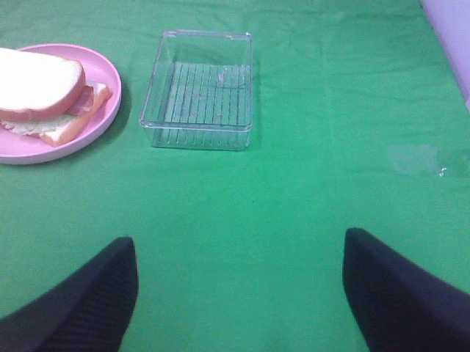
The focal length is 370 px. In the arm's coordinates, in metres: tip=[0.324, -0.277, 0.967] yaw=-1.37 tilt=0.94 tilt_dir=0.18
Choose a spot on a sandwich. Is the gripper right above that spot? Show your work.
Sandwich: at (44, 91)
Going straight down, the gripper lands at: (221, 346)
Offset right in the image ≈ -0.213 m
Offset up in the image ≈ 0.272 m
Image right, in the arm's axes = (cos(yaw), sin(yaw)) = (cos(-1.37), sin(-1.37)) = (0.199, -0.980)
Image up, in the arm's axes = (-sin(yaw), cos(yaw)) = (0.980, 0.199)
Move = offset right * image right + offset up * image up = -0.213 * (0.199, -0.980) + 0.272 * (0.980, 0.199) = (0.224, 0.263) m
New position = tip + move = (0.324, -0.277) + (0.224, 0.263) = (0.548, -0.014) m
Length of the move = sqrt(0.224^2 + 0.263^2) = 0.345 m
Lined up (within 0.02 m)? 0.345 >= 0.02, so no
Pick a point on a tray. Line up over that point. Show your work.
Tray: at (199, 88)
Going straight down, the gripper lands at: (221, 346)
Offset right in the image ≈ -0.035 m
Offset up in the image ≈ 0.338 m
Image right, in the arm's axes = (cos(yaw), sin(yaw)) = (cos(-1.37), sin(-1.37)) = (0.199, -0.980)
Image up, in the arm's axes = (-sin(yaw), cos(yaw)) = (0.980, 0.199)
Move = offset right * image right + offset up * image up = -0.035 * (0.199, -0.980) + 0.338 * (0.980, 0.199) = (0.324, 0.102) m
New position = tip + move = (0.324, -0.277) + (0.324, 0.102) = (0.648, -0.175) m
Length of the move = sqrt(0.324^2 + 0.102^2) = 0.340 m
Already lined up (within 0.02 m)? 0.340 >= 0.02, so no
